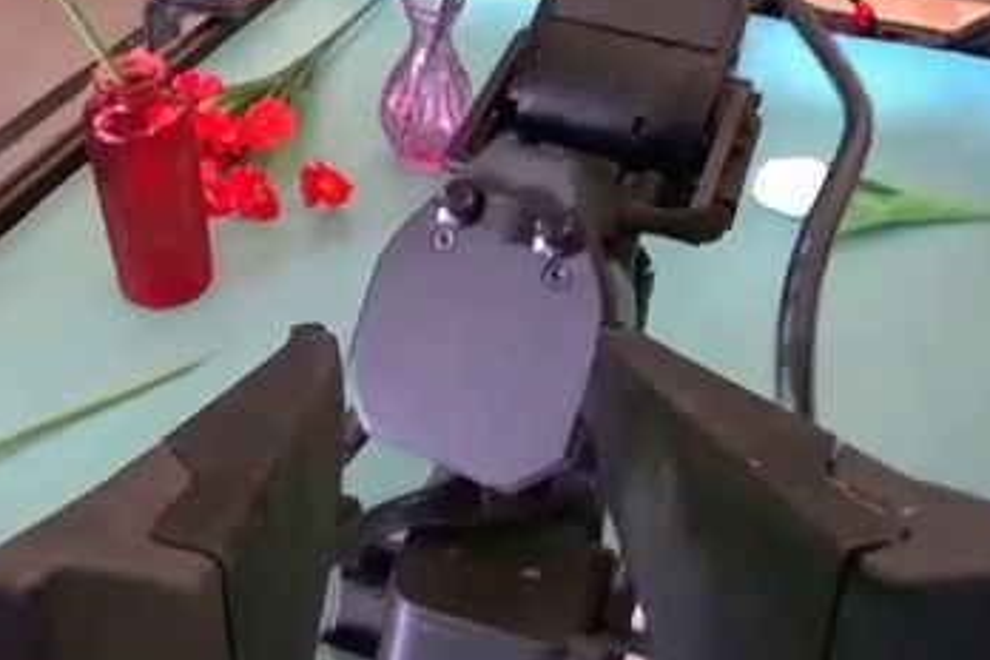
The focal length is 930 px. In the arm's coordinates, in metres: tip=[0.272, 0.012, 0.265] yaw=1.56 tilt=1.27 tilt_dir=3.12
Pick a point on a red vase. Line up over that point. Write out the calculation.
Red vase: pixel (137, 112)
Spot straight below the gripper: below the picture
Error right in the picture ≈ -0.123 m
Error up in the picture ≈ 0.297 m
Picture right, in the arm's axes = (cos(yaw), sin(yaw)) = (cos(1.56), sin(1.56)) = (0.011, 1.000)
Picture up, in the arm's axes = (-sin(yaw), cos(yaw)) = (-1.000, 0.011)
Move = error right * picture right + error up * picture up = -0.123 * (0.011, 1.000) + 0.297 * (-1.000, 0.011) = (-0.298, -0.120) m
New position = tip + move = (0.272, 0.012) + (-0.298, -0.120) = (-0.026, -0.108) m
Length of the move = sqrt((-0.298)^2 + (-0.120)^2) = 0.321 m
Already lined up (within 0.02 m)? 0.321 >= 0.02, so no
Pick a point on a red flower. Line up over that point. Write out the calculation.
Red flower: pixel (328, 192)
Spot straight below the gripper: below the picture
Error right in the picture ≈ -0.037 m
Error up in the picture ≈ 0.359 m
Picture right, in the arm's axes = (cos(yaw), sin(yaw)) = (cos(1.56), sin(1.56)) = (0.011, 1.000)
Picture up, in the arm's axes = (-sin(yaw), cos(yaw)) = (-1.000, 0.011)
Move = error right * picture right + error up * picture up = -0.037 * (0.011, 1.000) + 0.359 * (-1.000, 0.011) = (-0.359, -0.033) m
New position = tip + move = (0.272, 0.012) + (-0.359, -0.033) = (-0.087, -0.021) m
Length of the move = sqrt((-0.359)^2 + (-0.033)^2) = 0.361 m
Already lined up (within 0.02 m)? 0.361 >= 0.02, so no
